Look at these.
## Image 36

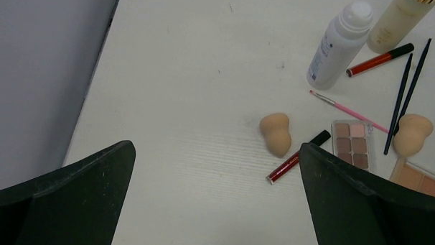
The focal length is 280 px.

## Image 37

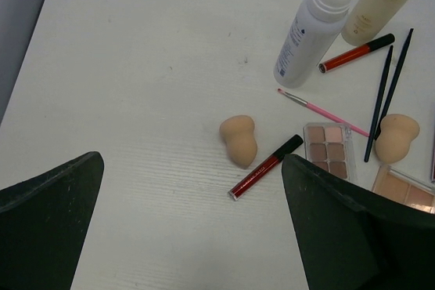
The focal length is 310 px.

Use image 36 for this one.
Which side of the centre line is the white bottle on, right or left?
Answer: right
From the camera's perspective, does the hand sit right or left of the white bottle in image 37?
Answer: left
